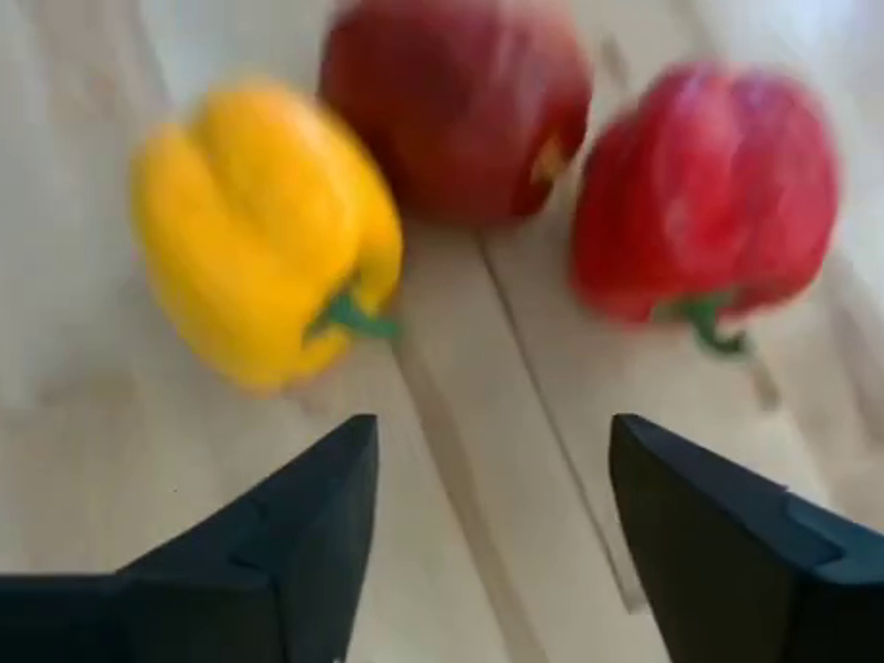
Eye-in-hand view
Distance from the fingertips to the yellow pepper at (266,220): nine centimetres.
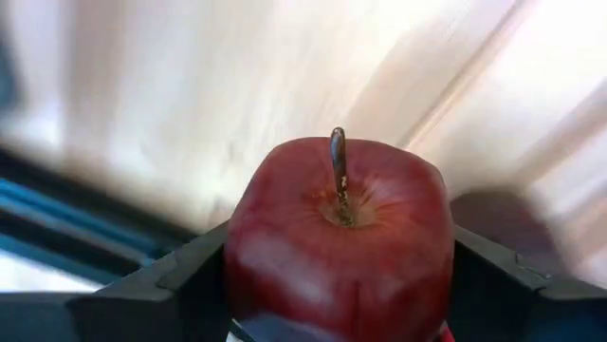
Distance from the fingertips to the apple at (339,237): three centimetres.
